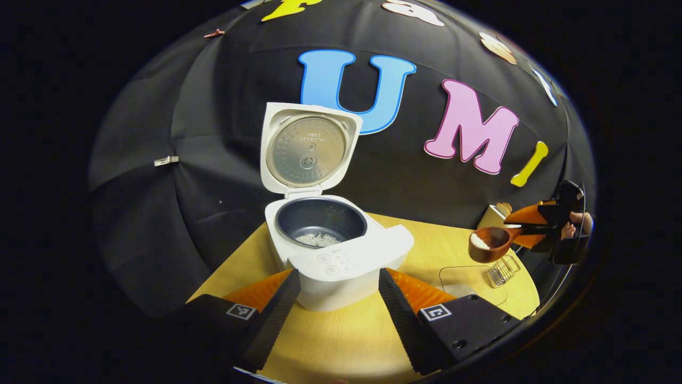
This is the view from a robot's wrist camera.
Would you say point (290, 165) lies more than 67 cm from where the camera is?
No.
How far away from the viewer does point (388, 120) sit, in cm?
Roughly 42.8 cm.
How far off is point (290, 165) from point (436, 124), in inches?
Roughly 17.1 in.
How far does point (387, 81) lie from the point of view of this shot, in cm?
Roughly 35.4 cm.
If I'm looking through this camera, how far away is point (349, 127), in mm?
Roughly 393 mm.
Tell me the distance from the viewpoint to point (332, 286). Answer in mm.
Roughly 189 mm.
